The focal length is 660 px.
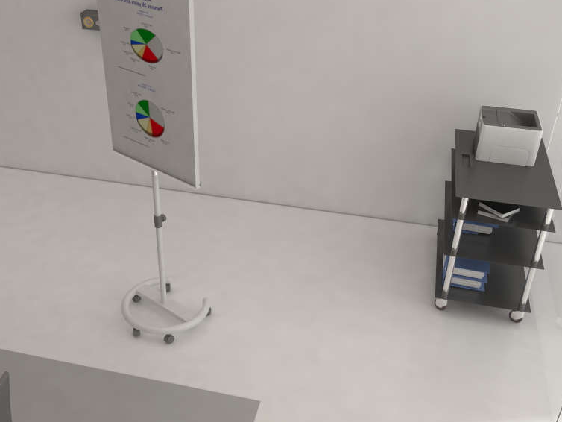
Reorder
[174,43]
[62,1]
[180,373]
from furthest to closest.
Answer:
1. [62,1]
2. [180,373]
3. [174,43]

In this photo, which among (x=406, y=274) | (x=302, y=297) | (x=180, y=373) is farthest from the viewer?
(x=406, y=274)

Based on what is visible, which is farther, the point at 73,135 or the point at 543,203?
the point at 73,135

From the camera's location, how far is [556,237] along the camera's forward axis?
13.2 ft

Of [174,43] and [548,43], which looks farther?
[548,43]

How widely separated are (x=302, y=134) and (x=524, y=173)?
1.65 meters

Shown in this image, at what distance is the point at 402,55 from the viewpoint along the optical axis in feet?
15.0

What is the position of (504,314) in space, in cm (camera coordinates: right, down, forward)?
(141, 66, 424)

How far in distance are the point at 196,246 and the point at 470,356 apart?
2028 millimetres

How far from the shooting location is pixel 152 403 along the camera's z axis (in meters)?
3.46

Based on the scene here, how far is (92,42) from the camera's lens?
5.00 m

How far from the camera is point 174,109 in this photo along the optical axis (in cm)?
325

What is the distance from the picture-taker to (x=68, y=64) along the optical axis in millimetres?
5130

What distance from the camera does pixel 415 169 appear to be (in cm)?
495

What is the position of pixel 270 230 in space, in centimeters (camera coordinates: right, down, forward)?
(-8, 15, 500)

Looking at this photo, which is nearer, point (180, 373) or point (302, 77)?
point (180, 373)

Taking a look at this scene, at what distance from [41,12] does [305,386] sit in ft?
11.2

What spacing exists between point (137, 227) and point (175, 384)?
66.6 inches

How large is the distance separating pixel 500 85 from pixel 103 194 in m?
3.12

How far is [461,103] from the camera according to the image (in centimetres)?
464

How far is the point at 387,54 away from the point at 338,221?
1.31 meters

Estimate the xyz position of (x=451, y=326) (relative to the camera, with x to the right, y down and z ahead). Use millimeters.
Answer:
(1053, 714, 4120)

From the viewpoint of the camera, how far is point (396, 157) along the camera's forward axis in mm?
4936
